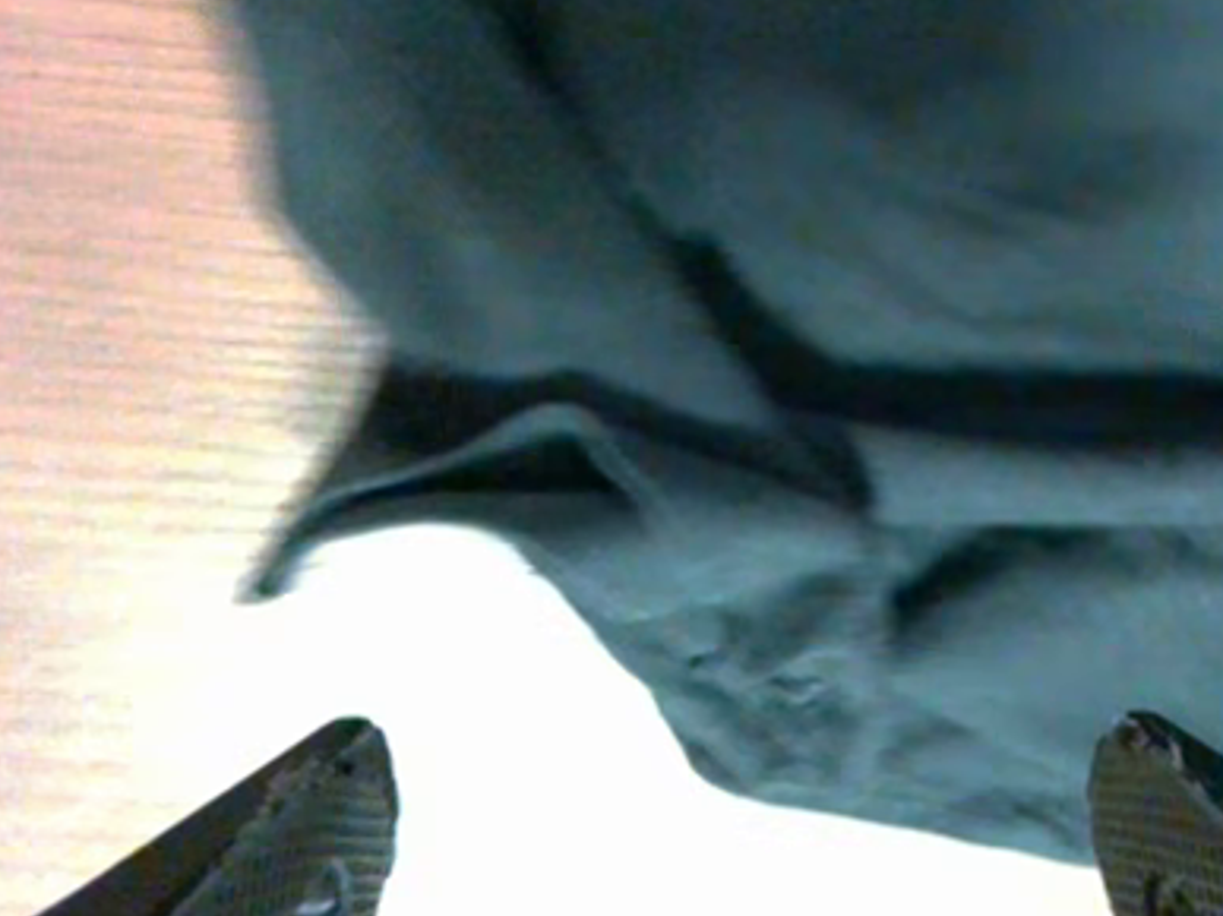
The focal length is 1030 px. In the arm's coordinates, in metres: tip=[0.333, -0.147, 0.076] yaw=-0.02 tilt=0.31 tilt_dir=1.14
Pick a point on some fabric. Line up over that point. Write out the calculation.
Fabric: pixel (1031, 235)
Where the gripper would land: (688, 549)
Offset right in the picture ≈ 0.061 m
Offset up in the picture ≈ 0.049 m
Picture right, in the arm's axes = (cos(yaw), sin(yaw)) = (cos(-0.02), sin(-0.02)) = (1.000, -0.020)
Picture up, in the arm's axes = (-sin(yaw), cos(yaw)) = (0.020, 1.000)
Move = offset right * picture right + offset up * picture up = 0.061 * (1.000, -0.020) + 0.049 * (0.020, 1.000) = (0.062, 0.048) m
Goal = tip + move = (0.333, -0.147) + (0.062, 0.048) = (0.395, -0.099) m
Length of the move = sqrt(0.062^2 + 0.048^2) = 0.078 m
Lined up before the move (within 0.02 m)? 0.078 >= 0.02, so no
